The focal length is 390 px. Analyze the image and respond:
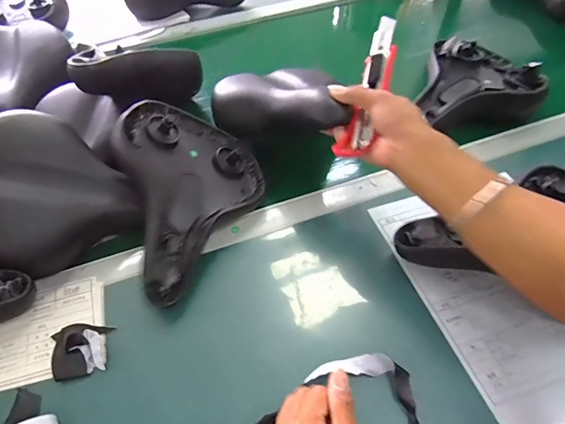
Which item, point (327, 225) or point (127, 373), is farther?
point (327, 225)

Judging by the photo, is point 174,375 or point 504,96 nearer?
point 174,375

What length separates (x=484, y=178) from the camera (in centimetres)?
35.5

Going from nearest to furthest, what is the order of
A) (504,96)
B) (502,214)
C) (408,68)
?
1. (502,214)
2. (504,96)
3. (408,68)

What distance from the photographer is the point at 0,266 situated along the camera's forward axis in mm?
404

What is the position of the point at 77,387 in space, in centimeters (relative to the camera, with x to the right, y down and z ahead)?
(-20.3, 17.3, 36.5)

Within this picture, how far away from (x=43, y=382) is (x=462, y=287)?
1.500 ft

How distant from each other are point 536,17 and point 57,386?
3.657 feet

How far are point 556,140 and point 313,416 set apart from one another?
0.59 meters

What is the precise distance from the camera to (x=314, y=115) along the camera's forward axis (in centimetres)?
46.7

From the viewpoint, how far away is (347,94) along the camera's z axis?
0.43 m

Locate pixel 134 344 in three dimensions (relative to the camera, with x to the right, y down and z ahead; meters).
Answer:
(-0.157, 0.141, 0.399)

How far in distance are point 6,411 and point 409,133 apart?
466 mm

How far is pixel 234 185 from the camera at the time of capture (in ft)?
1.67

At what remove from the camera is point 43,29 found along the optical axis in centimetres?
73.8

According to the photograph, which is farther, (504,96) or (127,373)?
(504,96)

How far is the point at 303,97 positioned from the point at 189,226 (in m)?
0.20

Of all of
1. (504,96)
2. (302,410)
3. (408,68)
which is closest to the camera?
(302,410)

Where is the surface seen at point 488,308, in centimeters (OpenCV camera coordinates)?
(22.5, 10.8, 43.1)

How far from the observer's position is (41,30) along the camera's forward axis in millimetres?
733

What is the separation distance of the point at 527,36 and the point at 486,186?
801 millimetres

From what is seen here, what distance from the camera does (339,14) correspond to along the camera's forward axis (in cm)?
109.6

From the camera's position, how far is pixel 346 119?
0.45m
